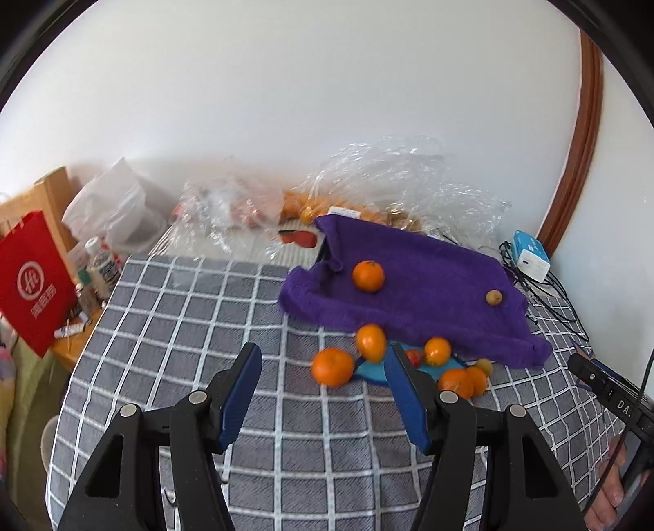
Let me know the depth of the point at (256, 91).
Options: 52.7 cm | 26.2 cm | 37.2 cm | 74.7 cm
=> 37.2 cm
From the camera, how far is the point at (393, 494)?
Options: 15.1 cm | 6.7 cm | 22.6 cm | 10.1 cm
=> 15.1 cm
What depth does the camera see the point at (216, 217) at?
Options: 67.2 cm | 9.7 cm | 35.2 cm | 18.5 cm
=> 35.2 cm
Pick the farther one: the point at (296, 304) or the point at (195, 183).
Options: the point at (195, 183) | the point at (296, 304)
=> the point at (195, 183)
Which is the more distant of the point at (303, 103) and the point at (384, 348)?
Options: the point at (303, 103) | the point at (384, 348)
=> the point at (303, 103)
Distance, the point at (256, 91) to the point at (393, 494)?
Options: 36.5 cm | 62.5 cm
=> 62.5 cm
